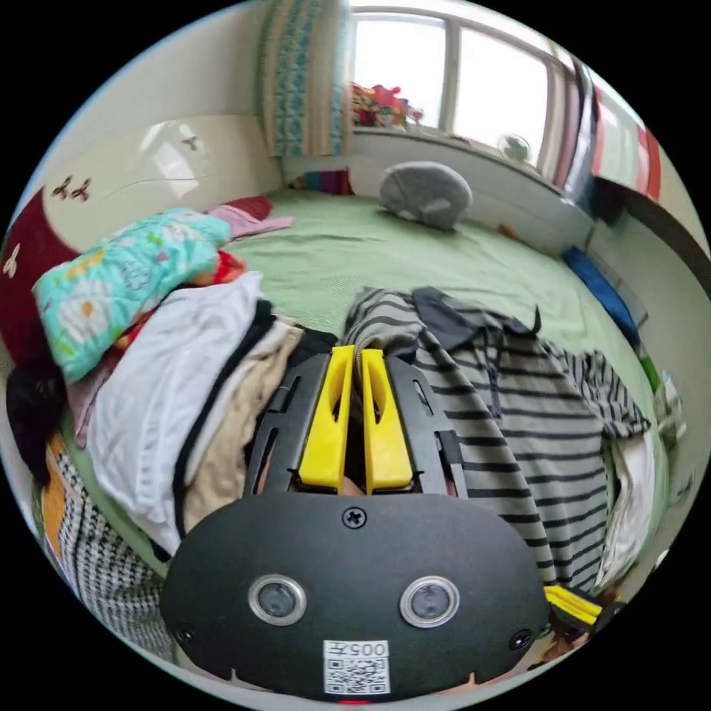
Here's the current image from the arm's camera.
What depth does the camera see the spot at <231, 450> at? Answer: Depth: 158 millimetres.
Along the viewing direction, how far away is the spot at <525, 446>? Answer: It's 241 millimetres away.
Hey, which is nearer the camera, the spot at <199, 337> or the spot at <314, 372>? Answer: It's the spot at <314, 372>.
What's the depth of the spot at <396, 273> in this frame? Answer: Maybe 487 millimetres.
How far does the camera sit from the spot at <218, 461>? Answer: That's 151 millimetres.
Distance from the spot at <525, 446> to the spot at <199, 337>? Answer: Somewhere around 471 millimetres.
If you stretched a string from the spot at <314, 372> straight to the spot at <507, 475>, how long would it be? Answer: Estimated: 280 millimetres.
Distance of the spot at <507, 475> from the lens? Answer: About 203 millimetres.
